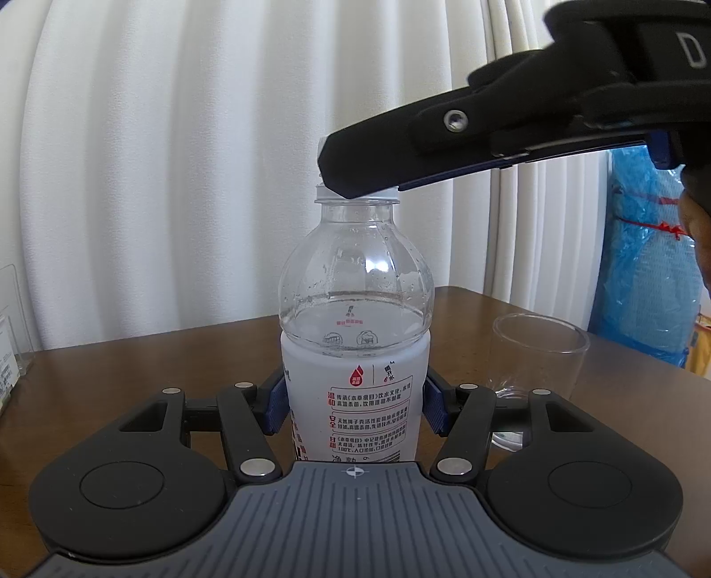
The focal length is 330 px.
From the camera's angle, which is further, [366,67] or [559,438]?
[366,67]

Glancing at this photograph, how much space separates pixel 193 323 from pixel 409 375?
430 mm

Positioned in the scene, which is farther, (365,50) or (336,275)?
(365,50)

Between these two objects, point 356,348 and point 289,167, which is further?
point 289,167

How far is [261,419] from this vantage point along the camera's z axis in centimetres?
9.7

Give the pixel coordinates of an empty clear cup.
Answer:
[537,355]

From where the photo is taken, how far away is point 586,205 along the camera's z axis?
883 millimetres

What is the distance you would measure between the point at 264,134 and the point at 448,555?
19.68 inches

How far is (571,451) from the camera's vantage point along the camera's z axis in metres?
0.057

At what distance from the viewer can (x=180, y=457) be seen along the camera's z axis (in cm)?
5.9

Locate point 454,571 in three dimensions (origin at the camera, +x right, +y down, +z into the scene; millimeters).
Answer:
(14, 41, 34)

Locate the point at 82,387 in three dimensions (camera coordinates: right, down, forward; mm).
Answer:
(-281, 95, 243)

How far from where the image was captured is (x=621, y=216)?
96.6 centimetres

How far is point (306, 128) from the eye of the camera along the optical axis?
45.6 cm

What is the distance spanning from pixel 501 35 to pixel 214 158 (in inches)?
26.64

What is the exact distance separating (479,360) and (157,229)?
17.48 inches

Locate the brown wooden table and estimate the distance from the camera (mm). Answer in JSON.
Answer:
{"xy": [133, 368], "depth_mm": 294}

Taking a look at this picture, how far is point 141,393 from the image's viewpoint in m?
0.255

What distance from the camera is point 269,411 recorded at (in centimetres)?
10.1
